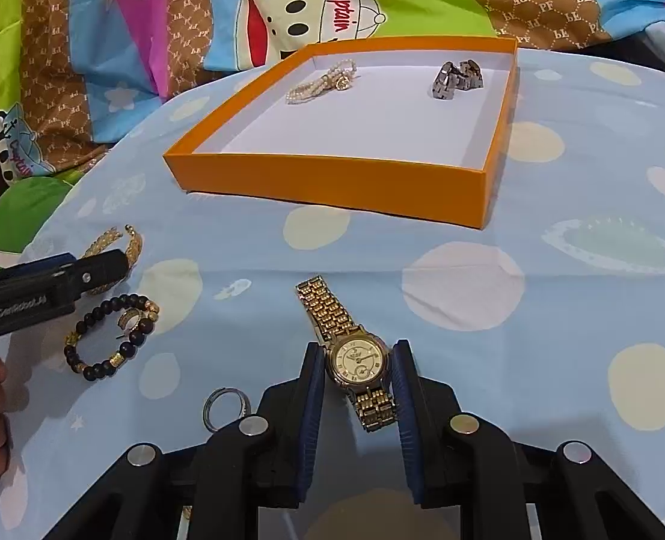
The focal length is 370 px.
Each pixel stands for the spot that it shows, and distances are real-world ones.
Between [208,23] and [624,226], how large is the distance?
0.608 metres

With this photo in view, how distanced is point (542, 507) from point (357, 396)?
0.070 meters

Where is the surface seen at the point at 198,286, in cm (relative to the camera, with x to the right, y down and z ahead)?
(-6.9, 0.9, 18.4)

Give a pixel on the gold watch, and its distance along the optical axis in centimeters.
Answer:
[356, 359], 11.8 centimeters

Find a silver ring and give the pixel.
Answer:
(226, 406)

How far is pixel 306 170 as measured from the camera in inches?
7.08

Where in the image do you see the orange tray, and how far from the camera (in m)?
(332, 181), 0.177 m

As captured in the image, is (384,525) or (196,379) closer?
(384,525)

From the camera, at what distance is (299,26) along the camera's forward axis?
412 mm

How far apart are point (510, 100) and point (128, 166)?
13.86 inches

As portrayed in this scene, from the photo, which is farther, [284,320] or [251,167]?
[251,167]

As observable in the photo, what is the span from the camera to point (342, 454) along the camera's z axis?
113 millimetres

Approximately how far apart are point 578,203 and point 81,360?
0.920 ft

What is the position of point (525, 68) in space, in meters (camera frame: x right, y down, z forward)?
(0.165, -0.176, 0.257)

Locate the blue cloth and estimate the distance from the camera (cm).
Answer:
[627,280], 11.7 cm

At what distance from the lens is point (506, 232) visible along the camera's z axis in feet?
0.499

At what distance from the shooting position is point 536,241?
14.4cm

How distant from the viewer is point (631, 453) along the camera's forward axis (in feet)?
0.260

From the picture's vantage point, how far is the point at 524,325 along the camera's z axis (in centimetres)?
12.3

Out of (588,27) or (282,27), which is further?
(282,27)

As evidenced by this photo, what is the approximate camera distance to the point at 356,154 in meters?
0.222
